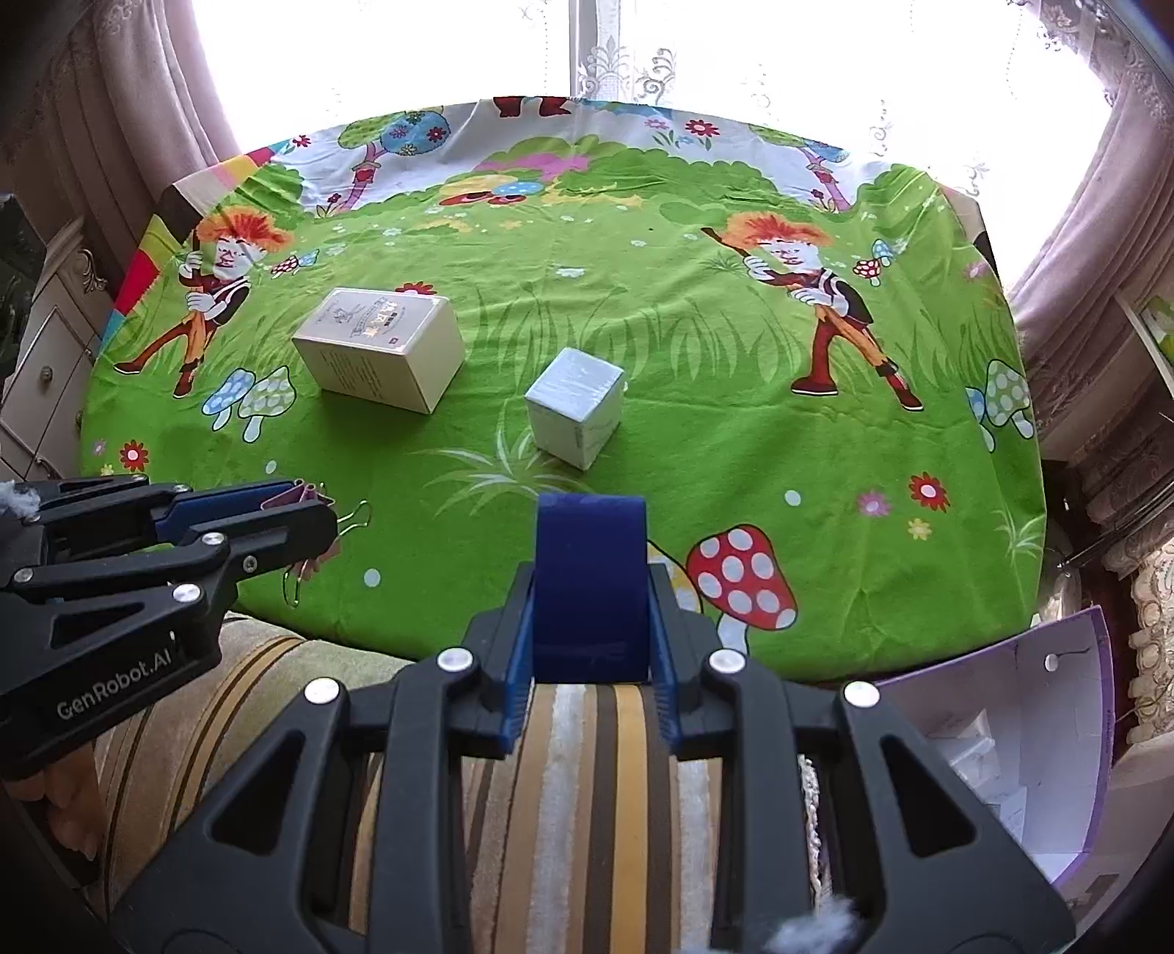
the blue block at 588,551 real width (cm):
2.8
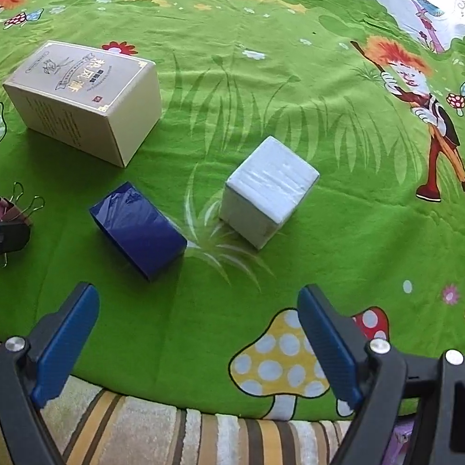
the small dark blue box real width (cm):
2.9
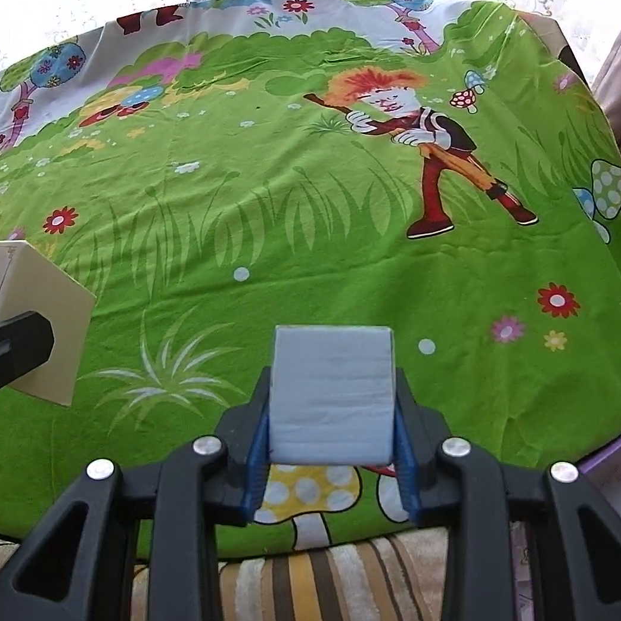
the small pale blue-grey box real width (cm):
3.4
